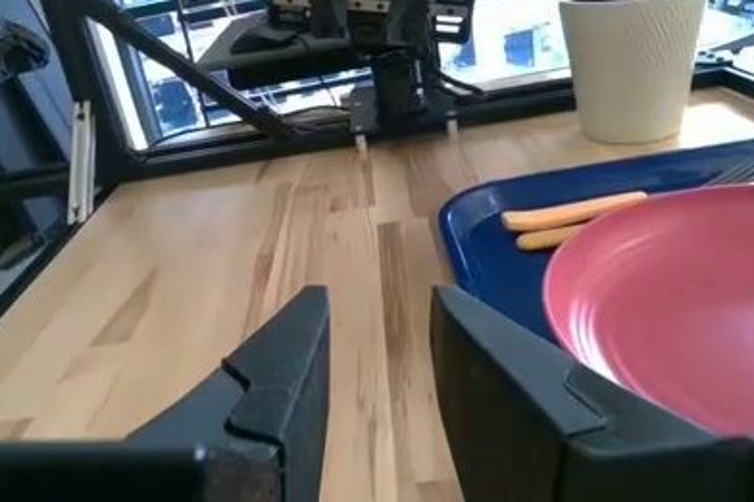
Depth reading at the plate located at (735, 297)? about 35.1 cm
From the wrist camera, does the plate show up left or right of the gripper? right
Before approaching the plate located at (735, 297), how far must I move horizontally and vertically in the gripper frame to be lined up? right 22.1 cm / down 11.8 cm
